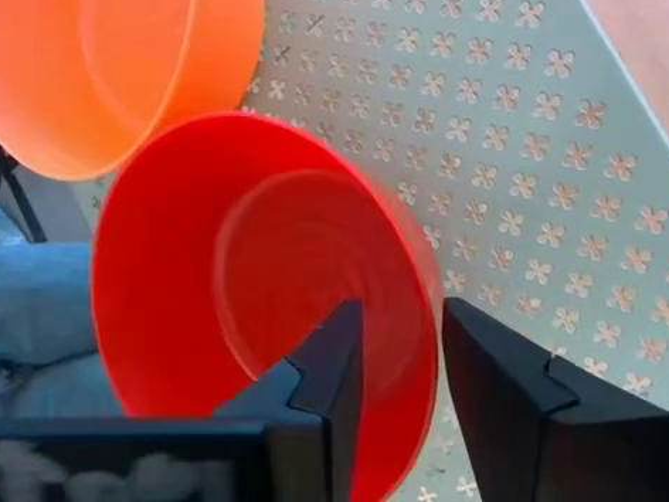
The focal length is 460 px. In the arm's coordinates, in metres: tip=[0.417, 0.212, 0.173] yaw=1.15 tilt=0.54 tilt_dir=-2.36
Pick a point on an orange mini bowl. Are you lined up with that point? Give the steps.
Orange mini bowl: pixel (92, 67)
Where the gripper would land: (468, 283)
Offset right in the image: about -0.165 m
Offset up in the image: about 0.077 m
Image right, in the arm's axes = (cos(yaw), sin(yaw)) = (cos(1.15), sin(1.15)) = (0.408, 0.913)
Image up, in the arm's axes = (-sin(yaw), cos(yaw)) = (-0.913, 0.408)
Move = offset right * image right + offset up * image up = -0.165 * (0.408, 0.913) + 0.077 * (-0.913, 0.408) = (-0.138, -0.119) m
New position = tip + move = (0.417, 0.212) + (-0.138, -0.119) = (0.279, 0.093) m
Length of the move = sqrt((-0.138)^2 + (-0.119)^2) = 0.182 m
Lined up (within 0.02 m)? 0.182 >= 0.02, so no
